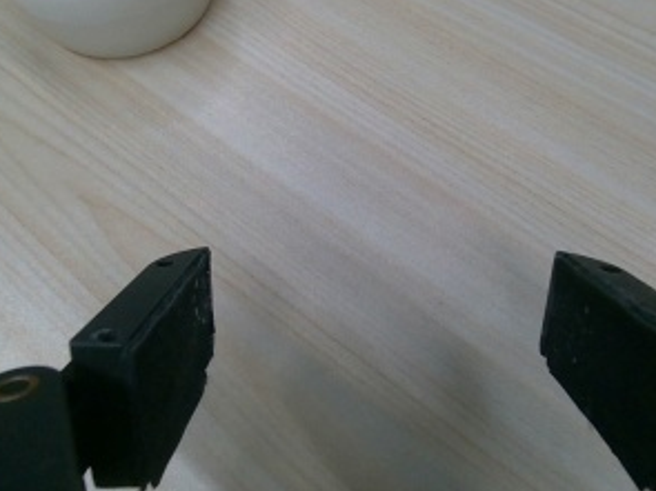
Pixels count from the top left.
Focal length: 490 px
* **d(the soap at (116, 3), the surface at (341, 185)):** 8.3cm
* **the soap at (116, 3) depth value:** 13.8cm
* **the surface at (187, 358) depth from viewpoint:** 8.3cm
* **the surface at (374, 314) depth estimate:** 13.2cm
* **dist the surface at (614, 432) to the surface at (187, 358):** 7.1cm
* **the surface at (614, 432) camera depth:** 7.7cm
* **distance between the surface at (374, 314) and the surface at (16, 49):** 14.8cm
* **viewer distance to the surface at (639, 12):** 16.9cm
